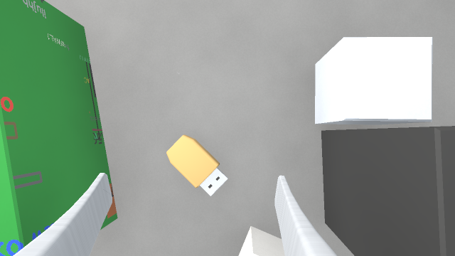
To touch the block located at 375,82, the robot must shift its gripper 0.08 metres to the right, 0.04 metres up and 0.02 metres forward.
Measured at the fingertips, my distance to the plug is 0.04 metres.
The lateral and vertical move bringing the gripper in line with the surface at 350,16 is 0.09 metres to the right and 0.06 metres up.
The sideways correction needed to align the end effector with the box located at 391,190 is 0.06 metres to the right.
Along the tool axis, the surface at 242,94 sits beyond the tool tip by 0.06 metres.
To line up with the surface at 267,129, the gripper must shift right.
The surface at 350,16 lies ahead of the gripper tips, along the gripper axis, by 0.08 metres.
